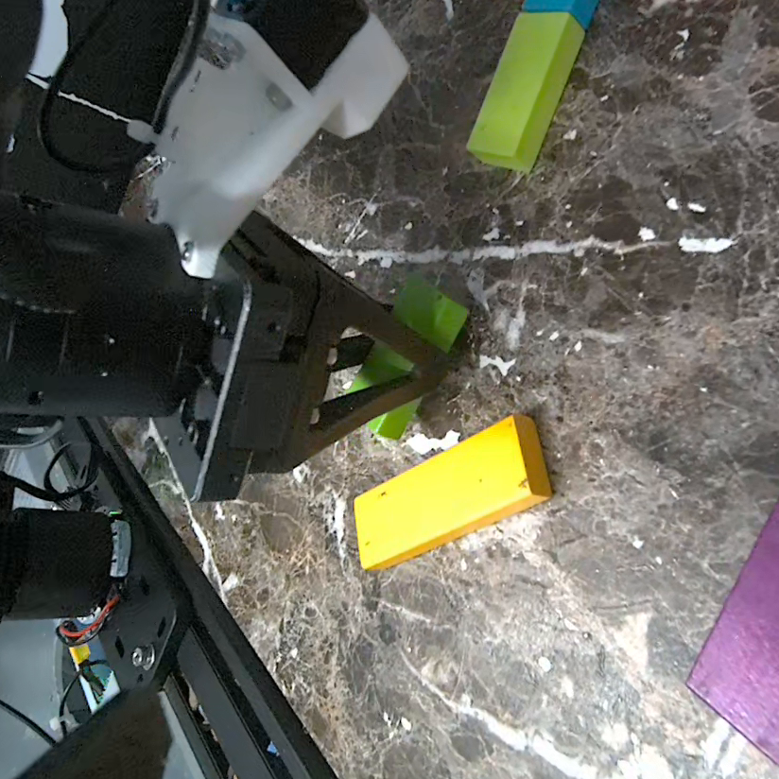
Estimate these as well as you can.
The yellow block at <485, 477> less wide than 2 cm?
no
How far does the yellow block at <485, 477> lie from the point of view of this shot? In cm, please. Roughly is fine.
24 cm
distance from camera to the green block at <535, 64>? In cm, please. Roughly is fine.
27 cm
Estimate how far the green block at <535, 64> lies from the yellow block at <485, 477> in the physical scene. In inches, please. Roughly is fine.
6 in
